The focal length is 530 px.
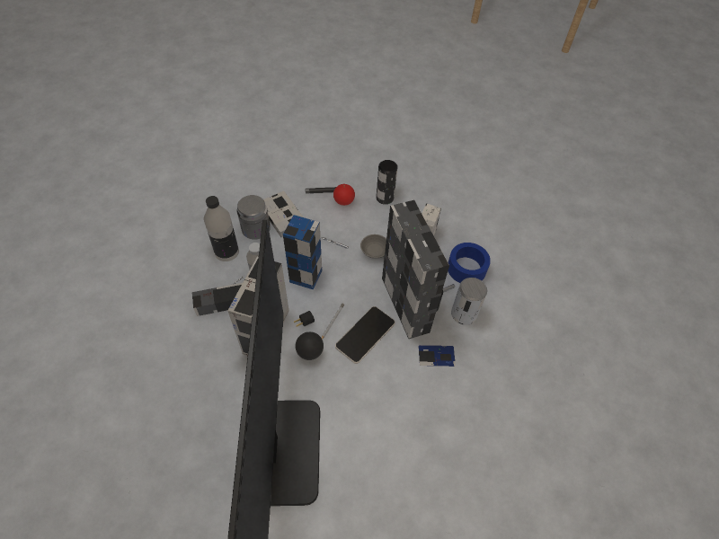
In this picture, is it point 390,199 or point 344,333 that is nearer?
point 344,333

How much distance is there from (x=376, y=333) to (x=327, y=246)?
0.30m

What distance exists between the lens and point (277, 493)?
42.10 inches

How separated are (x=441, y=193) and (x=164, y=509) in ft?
3.57

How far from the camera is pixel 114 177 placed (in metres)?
1.58

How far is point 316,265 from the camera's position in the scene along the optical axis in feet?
4.36

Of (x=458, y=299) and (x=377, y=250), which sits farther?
(x=377, y=250)

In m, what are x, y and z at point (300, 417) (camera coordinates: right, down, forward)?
(-0.130, 0.327, 1.162)

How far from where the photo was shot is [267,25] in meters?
2.08

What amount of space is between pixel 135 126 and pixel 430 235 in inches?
44.78

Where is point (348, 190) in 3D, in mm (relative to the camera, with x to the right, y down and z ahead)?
(-32, -224, 1499)

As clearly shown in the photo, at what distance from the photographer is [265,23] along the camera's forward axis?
2083mm

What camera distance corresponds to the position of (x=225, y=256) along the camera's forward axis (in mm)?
1393

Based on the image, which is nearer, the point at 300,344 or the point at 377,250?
the point at 300,344

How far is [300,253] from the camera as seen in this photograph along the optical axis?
1253 millimetres

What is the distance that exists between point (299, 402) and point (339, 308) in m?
0.26

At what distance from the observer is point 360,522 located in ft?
3.45
